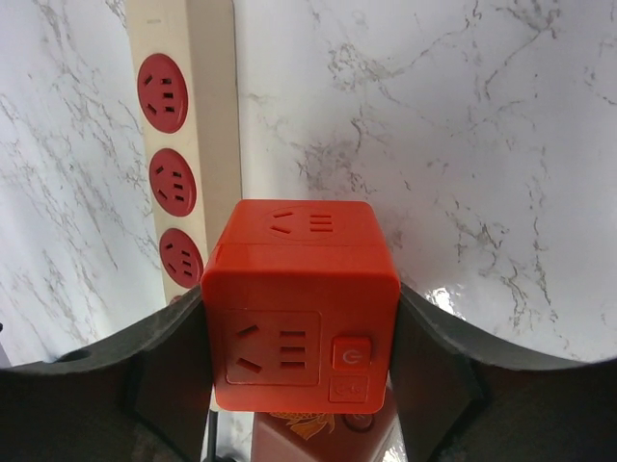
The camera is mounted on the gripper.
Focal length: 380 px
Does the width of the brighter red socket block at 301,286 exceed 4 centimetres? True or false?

True

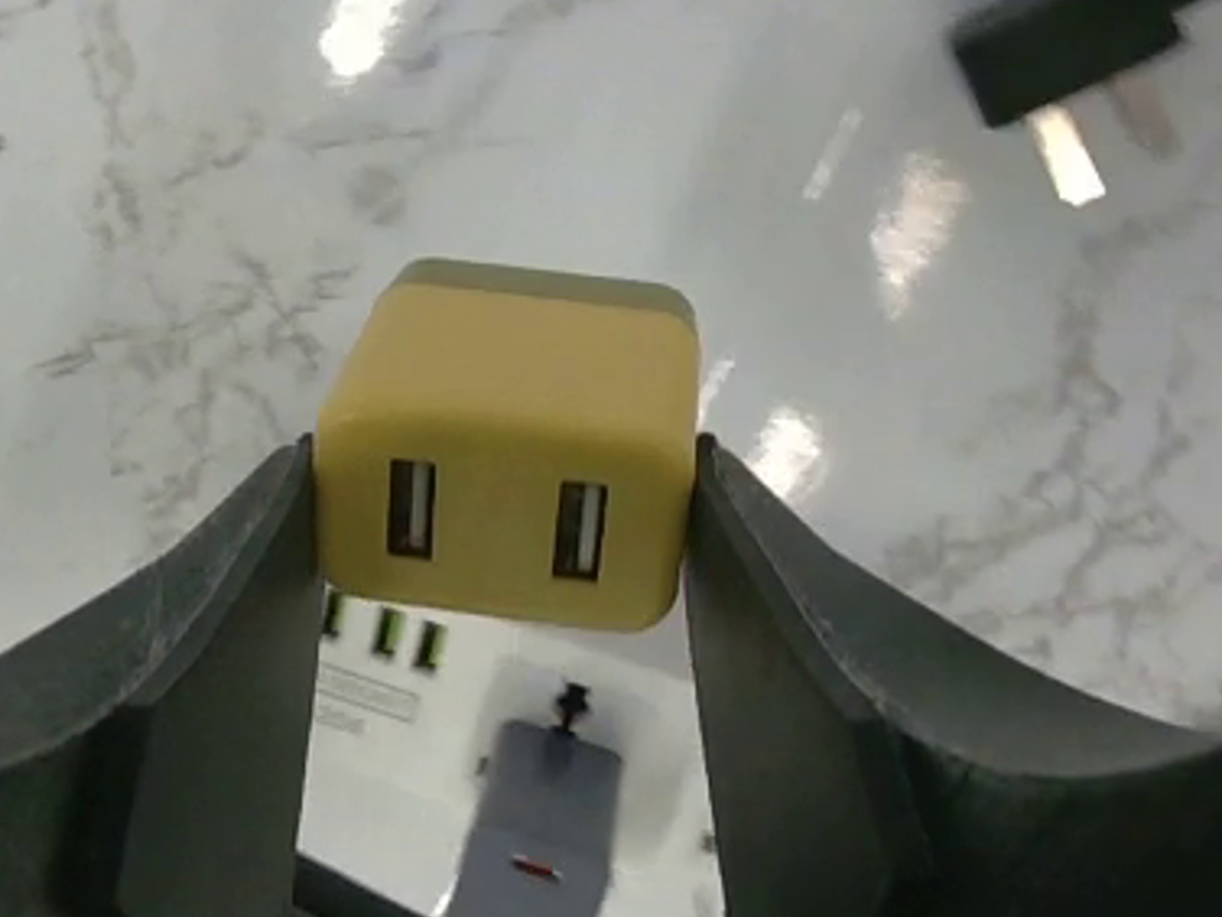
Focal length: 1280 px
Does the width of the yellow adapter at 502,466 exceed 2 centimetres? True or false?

True

